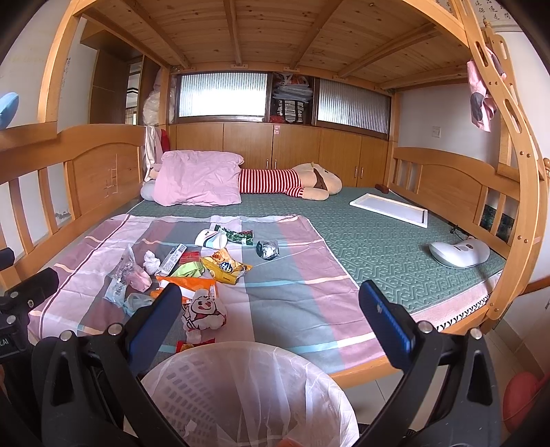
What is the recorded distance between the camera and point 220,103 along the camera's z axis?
1478 millimetres

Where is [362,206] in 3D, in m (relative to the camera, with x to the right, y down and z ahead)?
(0.543, -0.103, 1.198)

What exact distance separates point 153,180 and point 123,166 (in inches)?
10.30

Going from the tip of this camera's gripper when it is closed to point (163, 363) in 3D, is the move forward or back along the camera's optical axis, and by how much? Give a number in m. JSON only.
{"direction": "forward", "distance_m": 0.094}

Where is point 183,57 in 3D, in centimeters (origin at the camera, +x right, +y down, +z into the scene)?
(-60.8, -113.1, 101.4)

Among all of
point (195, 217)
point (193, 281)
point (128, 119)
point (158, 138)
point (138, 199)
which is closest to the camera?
point (193, 281)

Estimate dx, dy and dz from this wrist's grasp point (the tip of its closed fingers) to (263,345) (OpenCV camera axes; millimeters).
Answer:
(-13, 135, 133)

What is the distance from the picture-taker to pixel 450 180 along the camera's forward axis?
0.99 m

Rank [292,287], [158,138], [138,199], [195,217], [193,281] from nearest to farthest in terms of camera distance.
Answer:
[193,281]
[292,287]
[195,217]
[138,199]
[158,138]

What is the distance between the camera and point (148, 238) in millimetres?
685

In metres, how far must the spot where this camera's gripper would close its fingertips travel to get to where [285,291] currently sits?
0.39

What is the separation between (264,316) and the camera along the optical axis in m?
0.42

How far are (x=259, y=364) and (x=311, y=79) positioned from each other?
2.03 m

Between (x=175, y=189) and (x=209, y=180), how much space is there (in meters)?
0.20

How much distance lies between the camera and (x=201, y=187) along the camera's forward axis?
107.1 centimetres

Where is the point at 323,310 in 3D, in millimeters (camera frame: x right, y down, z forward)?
(115, 197, 438)

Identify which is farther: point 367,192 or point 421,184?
point 367,192

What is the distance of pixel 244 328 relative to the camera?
1.258ft

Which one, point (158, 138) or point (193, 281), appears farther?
point (158, 138)

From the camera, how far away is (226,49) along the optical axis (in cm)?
101.1

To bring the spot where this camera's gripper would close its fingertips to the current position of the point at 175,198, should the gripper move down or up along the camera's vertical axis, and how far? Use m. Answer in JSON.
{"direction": "up", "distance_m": 0.166}

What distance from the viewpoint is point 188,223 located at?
838 millimetres

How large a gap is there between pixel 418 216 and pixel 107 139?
1770mm

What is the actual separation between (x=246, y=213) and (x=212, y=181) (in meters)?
0.30

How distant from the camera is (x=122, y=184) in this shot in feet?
3.03

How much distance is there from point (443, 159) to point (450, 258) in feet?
2.87
